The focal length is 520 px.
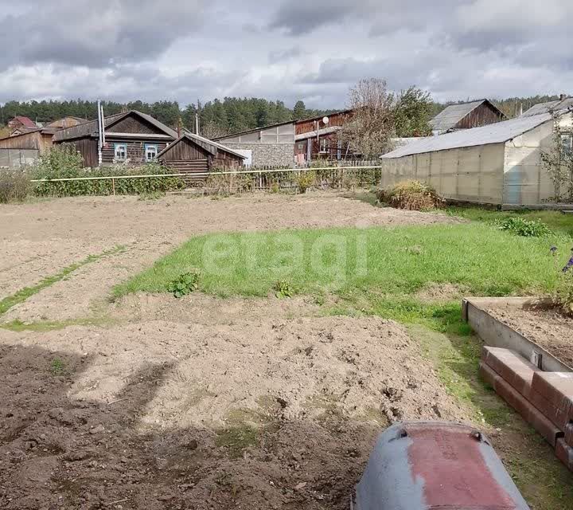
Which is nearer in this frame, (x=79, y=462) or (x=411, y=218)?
(x=79, y=462)

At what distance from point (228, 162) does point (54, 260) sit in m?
26.3

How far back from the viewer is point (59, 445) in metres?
3.41

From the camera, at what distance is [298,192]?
86.6ft

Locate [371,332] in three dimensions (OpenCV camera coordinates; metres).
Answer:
(0.92, 0.84, 5.64)

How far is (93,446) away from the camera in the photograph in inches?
134

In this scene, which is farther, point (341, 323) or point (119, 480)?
point (341, 323)

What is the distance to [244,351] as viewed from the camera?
200 inches

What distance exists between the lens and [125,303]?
6.93m

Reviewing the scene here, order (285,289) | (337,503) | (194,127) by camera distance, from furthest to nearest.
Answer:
(194,127), (285,289), (337,503)

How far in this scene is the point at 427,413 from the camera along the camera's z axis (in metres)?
3.83

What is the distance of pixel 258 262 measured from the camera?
8422 mm

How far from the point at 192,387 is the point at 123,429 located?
0.78 metres

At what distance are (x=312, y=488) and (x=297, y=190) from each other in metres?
24.0

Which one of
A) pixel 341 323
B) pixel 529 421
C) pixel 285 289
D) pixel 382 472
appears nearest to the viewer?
pixel 382 472

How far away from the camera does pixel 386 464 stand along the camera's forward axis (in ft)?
7.40

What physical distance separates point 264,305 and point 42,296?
10.5 ft

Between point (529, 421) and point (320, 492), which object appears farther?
point (529, 421)

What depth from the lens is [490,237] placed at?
9.97 m

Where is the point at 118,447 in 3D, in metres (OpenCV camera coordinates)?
(-1.11, 1.27, 3.42)

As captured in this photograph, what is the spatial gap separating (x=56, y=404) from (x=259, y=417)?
5.14 feet

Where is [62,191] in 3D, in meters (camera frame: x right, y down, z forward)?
(-11.18, -3.16, 25.92)

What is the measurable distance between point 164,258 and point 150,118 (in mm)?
37708
